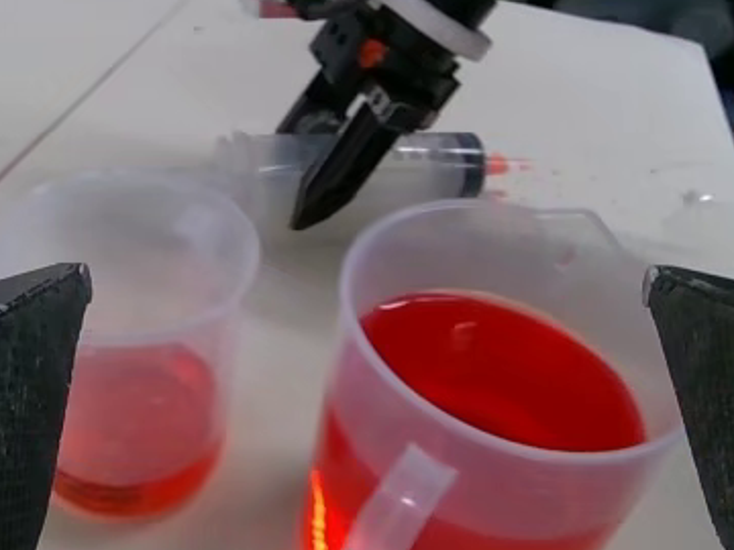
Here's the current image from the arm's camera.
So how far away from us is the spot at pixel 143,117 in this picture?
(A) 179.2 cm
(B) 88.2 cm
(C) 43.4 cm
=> C
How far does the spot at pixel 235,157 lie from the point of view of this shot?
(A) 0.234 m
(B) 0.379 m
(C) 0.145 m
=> B
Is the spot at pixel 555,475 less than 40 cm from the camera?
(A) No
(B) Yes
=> B
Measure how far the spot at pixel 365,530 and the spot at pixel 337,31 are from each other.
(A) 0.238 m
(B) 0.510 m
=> A
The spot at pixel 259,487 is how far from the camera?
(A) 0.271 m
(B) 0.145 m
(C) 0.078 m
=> A
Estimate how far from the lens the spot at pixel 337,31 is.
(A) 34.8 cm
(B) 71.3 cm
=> A
